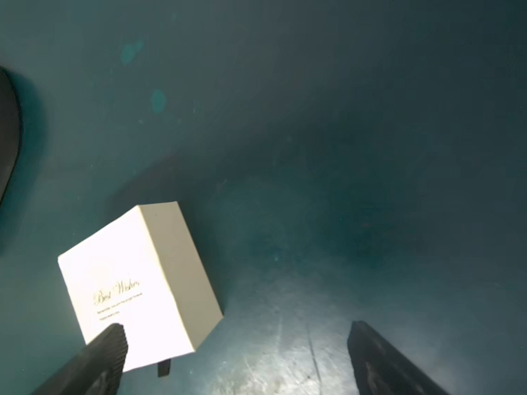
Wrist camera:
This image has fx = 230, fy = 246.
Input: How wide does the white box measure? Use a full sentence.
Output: The white box measures 0.09 metres across.
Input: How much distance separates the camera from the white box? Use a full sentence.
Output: By my estimate, the white box is 0.14 metres from the camera.
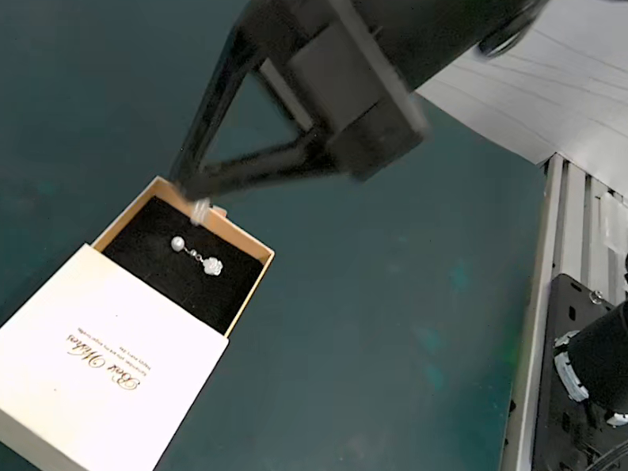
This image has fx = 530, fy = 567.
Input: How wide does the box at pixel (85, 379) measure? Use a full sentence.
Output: The box at pixel (85, 379) measures 0.09 metres across.
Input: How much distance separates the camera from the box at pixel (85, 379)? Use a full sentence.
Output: By my estimate, the box at pixel (85, 379) is 0.24 metres from the camera.
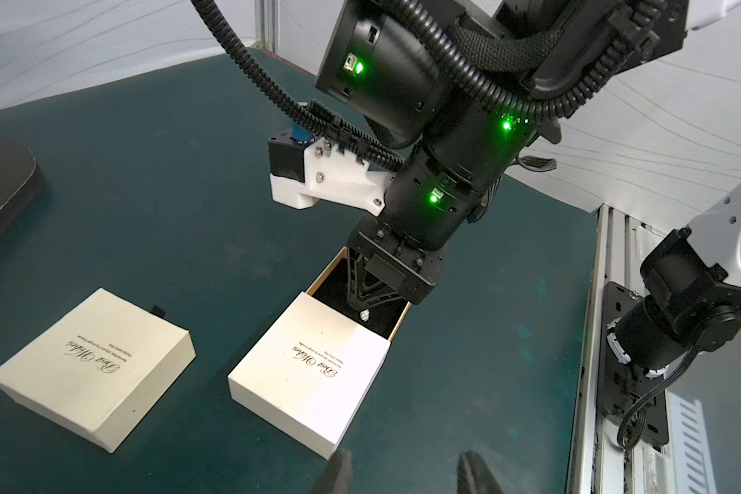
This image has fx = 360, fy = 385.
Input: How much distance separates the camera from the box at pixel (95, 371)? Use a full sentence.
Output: By my estimate, the box at pixel (95, 371) is 0.24 metres from the camera.
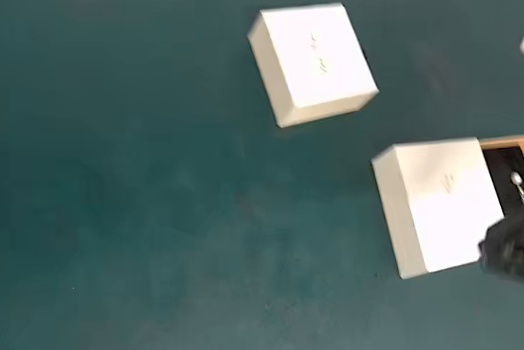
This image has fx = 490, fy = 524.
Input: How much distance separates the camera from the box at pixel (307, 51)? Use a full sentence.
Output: By my estimate, the box at pixel (307, 51) is 0.38 metres from the camera.
